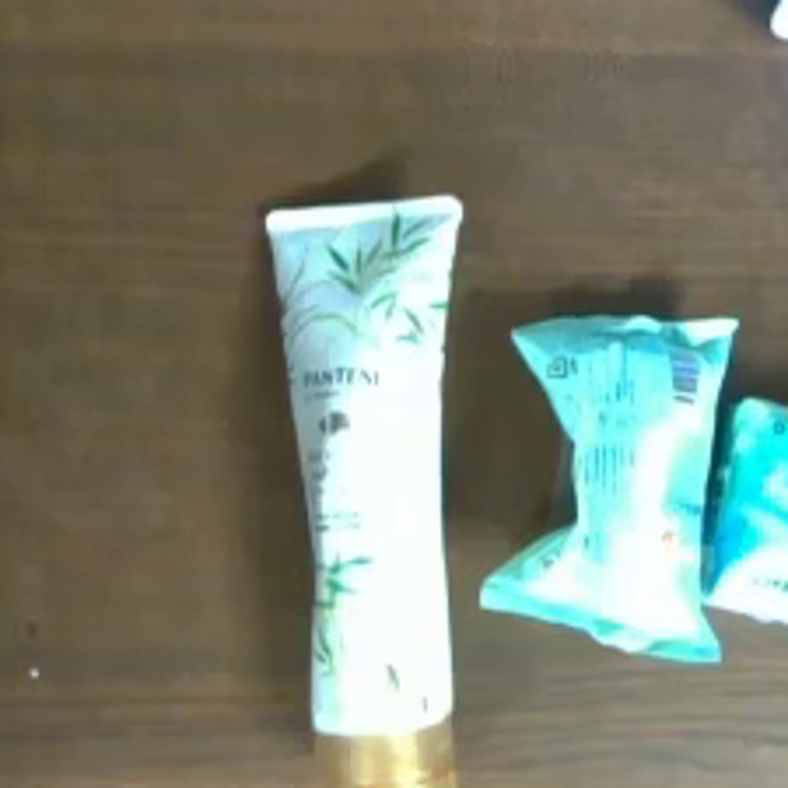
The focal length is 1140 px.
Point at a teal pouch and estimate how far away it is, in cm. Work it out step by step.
Pixel: (604, 579)
Opposite edges: (599, 638), (616, 320)
Apparent size = √((616 - 599)² + (638 - 320)²) = 318 px
True size ≈ 11.1 cm
Distance from the camera = focal length · true size / apparent size = 1140 · 11.1 / 318 = 39.8 cm
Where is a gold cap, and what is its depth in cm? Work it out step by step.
Pixel: (386, 772)
Opposite edges: (321, 781), (453, 766)
Apparent size = √((453 - 321)² + (781 - 766)²) = 133 px
True size ≈ 4.5 cm
Distance from the camera = focal length · true size / apparent size = 1140 · 4.5 / 133 = 38.6 cm
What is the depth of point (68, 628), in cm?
42.4
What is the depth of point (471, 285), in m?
0.443
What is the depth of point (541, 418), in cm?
43.8
